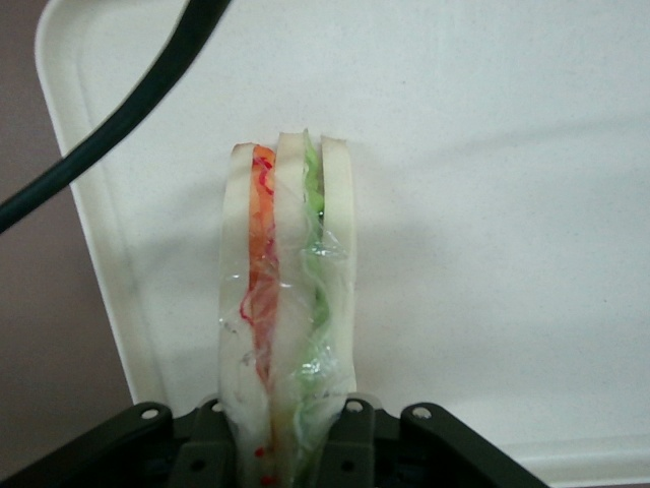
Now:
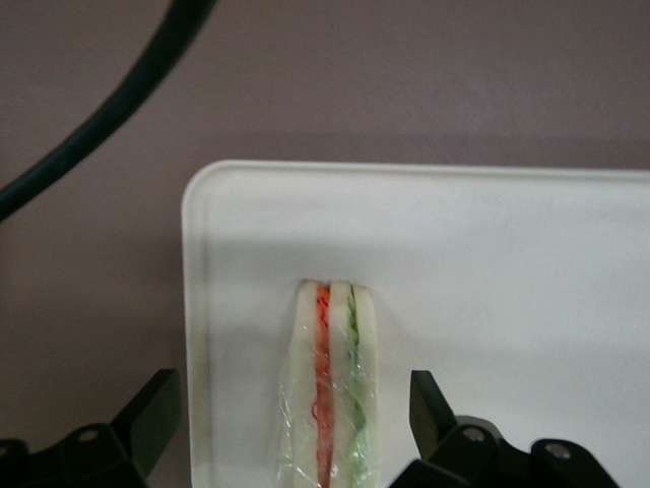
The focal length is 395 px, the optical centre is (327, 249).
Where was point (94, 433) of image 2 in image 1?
on the gripper
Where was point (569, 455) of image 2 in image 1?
on the gripper
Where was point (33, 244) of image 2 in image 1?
out of view
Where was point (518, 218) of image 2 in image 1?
out of view
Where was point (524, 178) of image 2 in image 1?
out of view
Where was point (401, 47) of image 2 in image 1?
out of view
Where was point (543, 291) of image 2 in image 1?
[585, 94]
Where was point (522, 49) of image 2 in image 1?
out of view
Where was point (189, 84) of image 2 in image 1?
out of view
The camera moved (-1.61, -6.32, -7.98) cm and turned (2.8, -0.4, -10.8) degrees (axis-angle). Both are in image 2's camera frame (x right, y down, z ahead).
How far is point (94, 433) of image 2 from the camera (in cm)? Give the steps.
In image 1: it moves with the camera, so can't triangulate
Depth by eye ≈ 10.6 cm
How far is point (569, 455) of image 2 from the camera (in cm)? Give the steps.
In image 1: it moves with the camera, so can't triangulate
Depth by eye ≈ 9.3 cm
